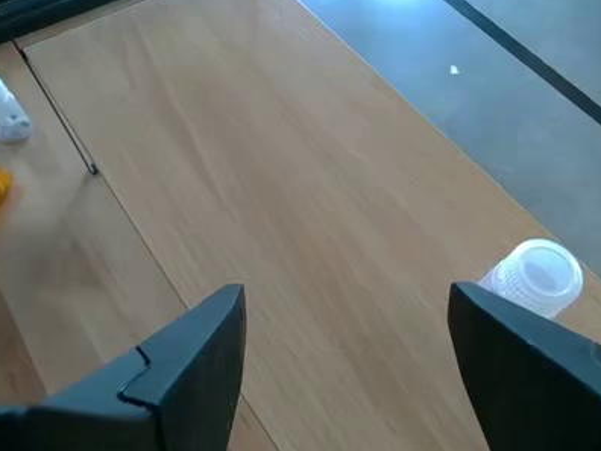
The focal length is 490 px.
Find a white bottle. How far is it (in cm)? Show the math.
Position in the image: (536, 277)
Opposite edges: (505, 258), (578, 294)
Size in pixels = sqrt((578 - 505)**2 + (294 - 258)**2) = 81 px
Physical size ~ 3.3 cm
Distance = focal length * physical size / size in pixels = 490 * 3.3 / 81 = 20.0 cm
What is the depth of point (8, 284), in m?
0.41
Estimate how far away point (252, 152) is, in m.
0.31
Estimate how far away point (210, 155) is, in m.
0.31
